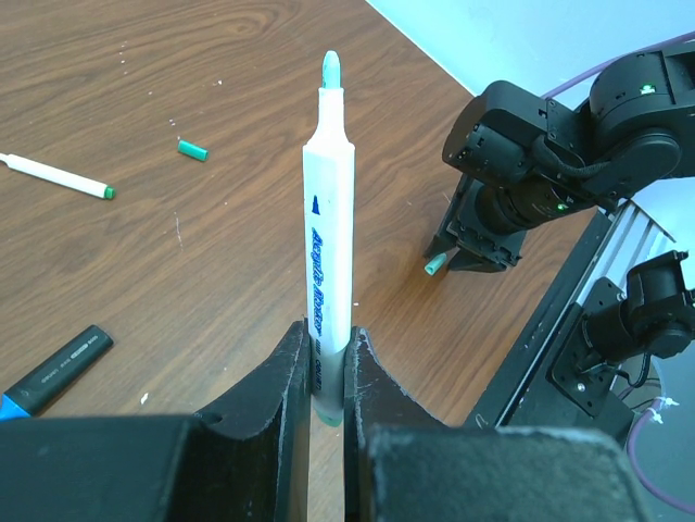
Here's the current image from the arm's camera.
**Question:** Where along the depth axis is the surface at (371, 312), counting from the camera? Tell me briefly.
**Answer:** 448mm from the camera.

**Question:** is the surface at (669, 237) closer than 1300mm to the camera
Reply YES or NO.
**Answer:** YES

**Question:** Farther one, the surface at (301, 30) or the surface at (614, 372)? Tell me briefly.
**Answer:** The surface at (301, 30) is further away.

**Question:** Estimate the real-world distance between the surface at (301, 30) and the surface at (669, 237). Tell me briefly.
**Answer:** Approximately 673mm.

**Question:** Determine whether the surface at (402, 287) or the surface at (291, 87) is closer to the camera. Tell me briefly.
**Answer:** The surface at (402, 287), it seems.

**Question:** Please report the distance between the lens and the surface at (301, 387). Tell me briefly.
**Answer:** Its depth is about 100mm.

